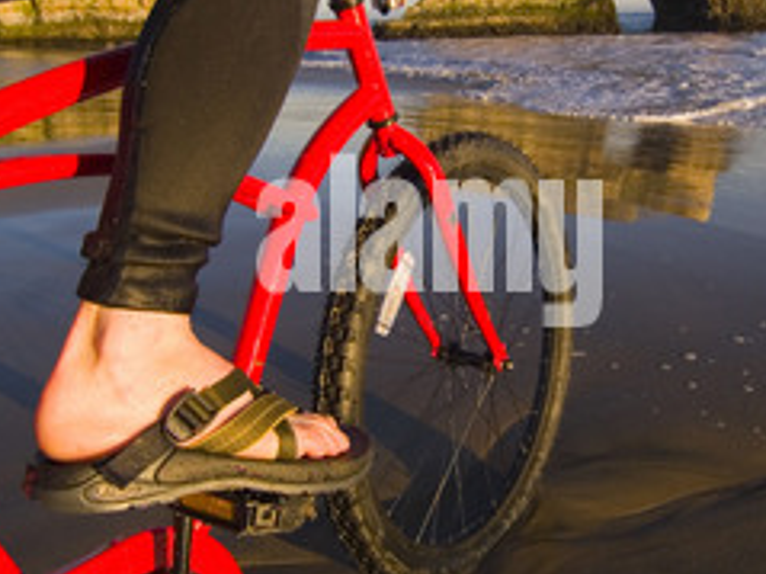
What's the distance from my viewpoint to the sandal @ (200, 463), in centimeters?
The camera is 86.0 centimeters from the sandal @ (200, 463).
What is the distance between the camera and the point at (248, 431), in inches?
Somewhere near 34.9 inches.
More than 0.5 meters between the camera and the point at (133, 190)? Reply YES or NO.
YES
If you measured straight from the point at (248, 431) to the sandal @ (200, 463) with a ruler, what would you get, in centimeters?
It comes to 4.9 centimeters.
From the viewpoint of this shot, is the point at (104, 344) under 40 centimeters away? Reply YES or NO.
NO
